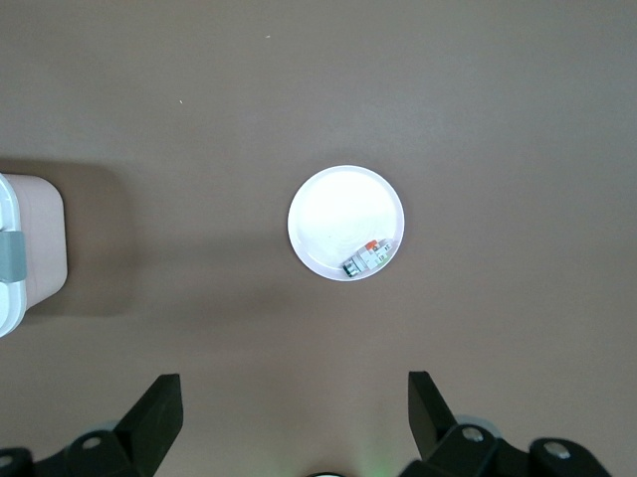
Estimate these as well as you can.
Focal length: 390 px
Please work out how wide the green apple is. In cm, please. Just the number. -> Green apple not visible
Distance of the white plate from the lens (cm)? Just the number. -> 62.1
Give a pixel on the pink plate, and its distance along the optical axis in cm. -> No pink plate in this image
